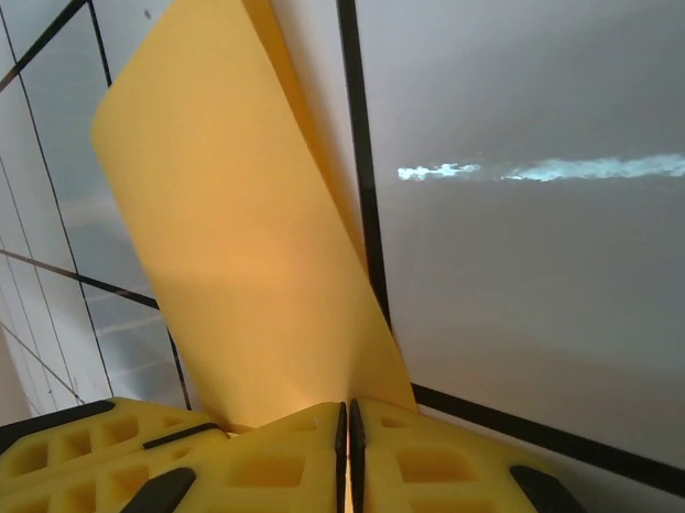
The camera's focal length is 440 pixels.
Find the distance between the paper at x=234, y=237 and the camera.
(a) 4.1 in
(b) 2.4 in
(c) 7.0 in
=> (a) 4.1 in
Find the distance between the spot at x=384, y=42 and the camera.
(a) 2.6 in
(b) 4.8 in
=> (a) 2.6 in
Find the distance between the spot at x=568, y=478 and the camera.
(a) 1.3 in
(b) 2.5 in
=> (b) 2.5 in
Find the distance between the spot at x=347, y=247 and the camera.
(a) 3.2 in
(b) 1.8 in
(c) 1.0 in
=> (a) 3.2 in
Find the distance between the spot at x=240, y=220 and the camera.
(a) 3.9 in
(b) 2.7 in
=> (a) 3.9 in
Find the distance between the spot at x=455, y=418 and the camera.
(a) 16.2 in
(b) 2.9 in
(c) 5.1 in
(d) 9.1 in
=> (b) 2.9 in
